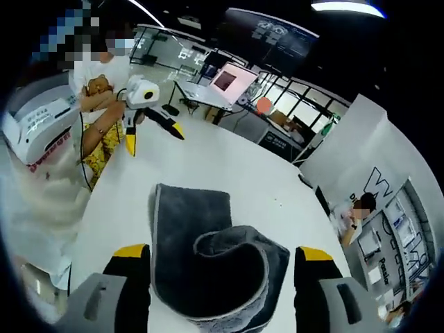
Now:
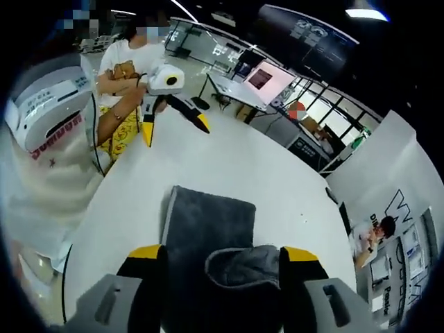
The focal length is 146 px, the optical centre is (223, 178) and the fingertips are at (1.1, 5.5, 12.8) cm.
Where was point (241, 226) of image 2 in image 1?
[220, 212]
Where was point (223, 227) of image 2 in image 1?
[204, 214]
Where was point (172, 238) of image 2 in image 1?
[162, 229]
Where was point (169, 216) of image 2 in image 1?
[157, 210]
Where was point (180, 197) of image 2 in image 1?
[164, 193]
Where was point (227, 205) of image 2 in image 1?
[206, 196]
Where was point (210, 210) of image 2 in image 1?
[191, 201]
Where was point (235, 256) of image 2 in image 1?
[217, 234]
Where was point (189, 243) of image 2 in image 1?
[177, 231]
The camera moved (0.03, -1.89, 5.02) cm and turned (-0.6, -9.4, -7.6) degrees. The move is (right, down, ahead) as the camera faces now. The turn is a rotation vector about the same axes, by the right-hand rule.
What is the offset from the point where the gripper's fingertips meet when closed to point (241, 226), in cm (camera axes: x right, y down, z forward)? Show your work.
Match in image 1: (220, 212)
Lens distortion: too large to triangulate
Depth ≈ 29.0 cm
Right of the camera ≈ 3.9 cm
Down from the camera ≈ 9.9 cm
Offset = (right, down, depth) - fingertips = (3.9, 9.9, 29.0) - (1.1, 5.5, 12.8) = (2.8, 4.4, 16.2) cm
Would closing now pinch that exact spot? no
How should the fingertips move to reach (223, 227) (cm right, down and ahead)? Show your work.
Match in image 1: (204, 214)
Lens distortion: small
With the camera's turn undone = (204, 214) rotated by (0.6, 9.4, 7.6) degrees = (224, 211)
Disparity in y = 211 - 227 = -16 px
Pixels from centre = 211 - 178 = 33 px
Depth = (focal length · move down - pixels from centre · move ahead) / disparity = (146 · (-1.89) - 33 · 5.02) / (-16) = (-275.94 - 165.66) / (-16) = -441.6 / (-16) = 27.6 cm
Right of the camera ≈ 0.0 cm
Down from the camera ≈ 9.6 cm
Offset = (right, down, depth) - fingertips = (0.0, 9.6, 27.6) - (1.1, 5.5, 12.8) = (-1.1, 4.1, 14.8) cm
Would closing now pinch that exact spot? no
